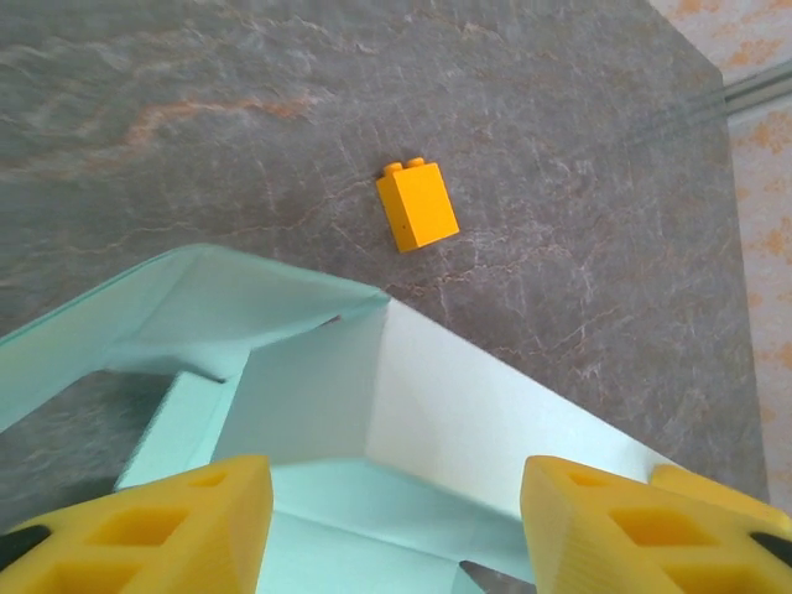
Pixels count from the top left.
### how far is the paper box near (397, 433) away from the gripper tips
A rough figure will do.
Roughly 9 millimeters.

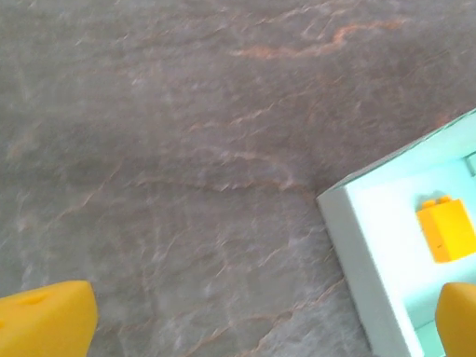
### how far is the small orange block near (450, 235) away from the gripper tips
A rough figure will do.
Roughly 203 millimeters.

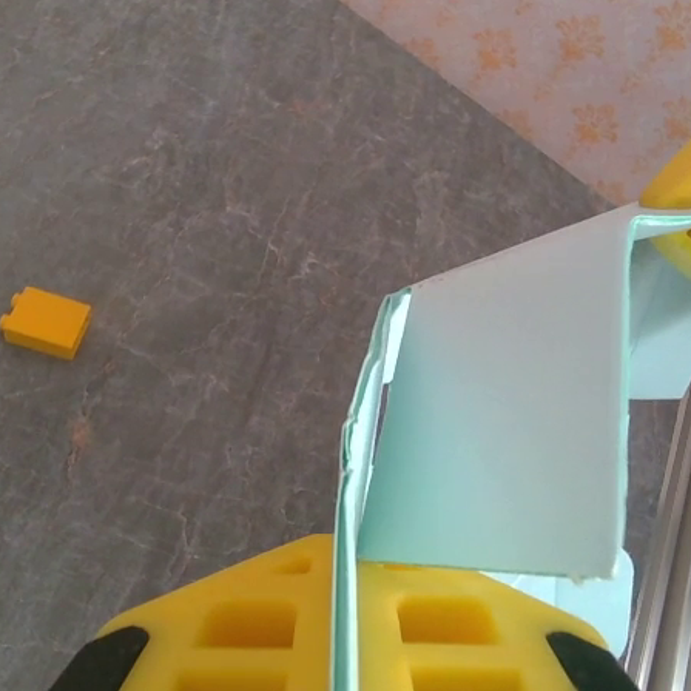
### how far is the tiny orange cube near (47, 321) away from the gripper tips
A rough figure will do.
Roughly 309 millimeters.

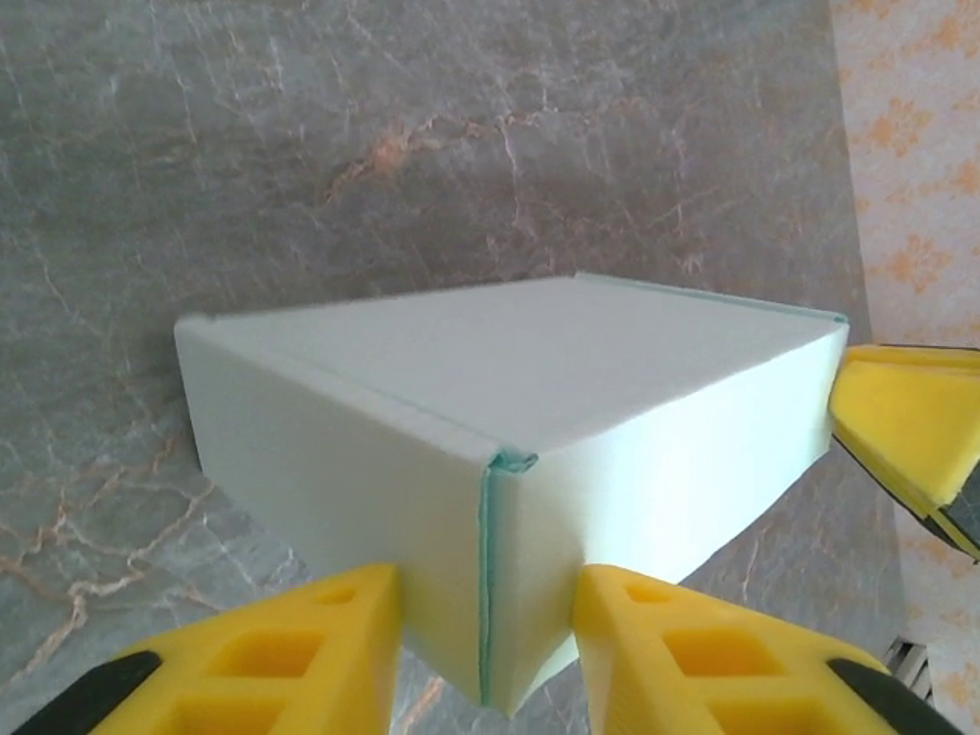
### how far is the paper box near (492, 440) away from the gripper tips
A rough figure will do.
Roughly 28 millimeters.

